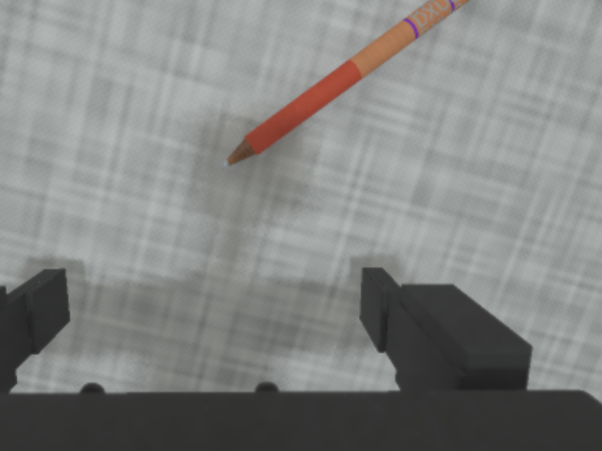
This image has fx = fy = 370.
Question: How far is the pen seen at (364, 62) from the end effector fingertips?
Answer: approximately 10.3 cm

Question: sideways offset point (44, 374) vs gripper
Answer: 7.7 cm left

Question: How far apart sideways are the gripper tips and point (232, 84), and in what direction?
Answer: 0.6 cm right

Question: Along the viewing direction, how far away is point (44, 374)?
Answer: approximately 16.3 cm

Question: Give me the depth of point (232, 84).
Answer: approximately 14.7 cm

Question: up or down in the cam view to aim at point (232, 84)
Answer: up

